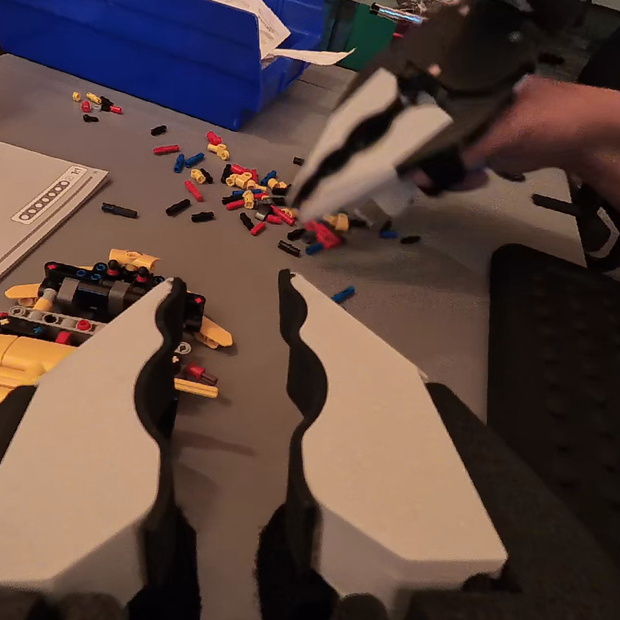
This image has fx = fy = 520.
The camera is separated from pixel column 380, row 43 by 84.4 centimetres.
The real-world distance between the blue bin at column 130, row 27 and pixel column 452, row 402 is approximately 47.6 centimetres.
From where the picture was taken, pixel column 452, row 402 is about 9.4 centimetres away.
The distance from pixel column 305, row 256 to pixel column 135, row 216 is 12.2 centimetres.
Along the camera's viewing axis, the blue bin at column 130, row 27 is 44.4 centimetres out.
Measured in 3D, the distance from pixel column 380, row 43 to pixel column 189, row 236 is 64.0 centimetres.
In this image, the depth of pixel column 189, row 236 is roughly 34.9 centimetres.
